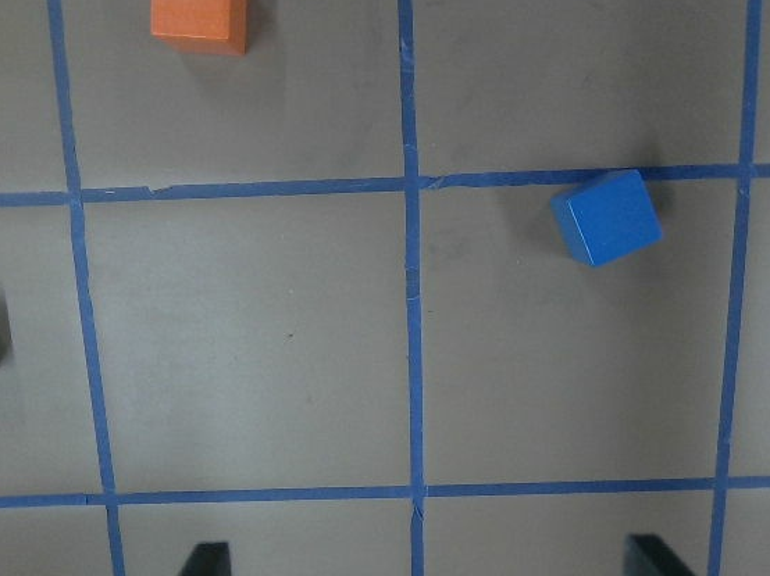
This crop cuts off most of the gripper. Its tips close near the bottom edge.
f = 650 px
Q1. Can you confirm the blue block near [605, 217] lies to the right of the end effector? (Y/N)
A1. Y

Q2. Compute the distance along the gripper's forward axis from the finger tips to the blue block near [605, 217]. (Unit: millimeters) Use a full sentence.
A2. For the fingertips to be even with the blue block near [605, 217], the arm must advance 269mm.

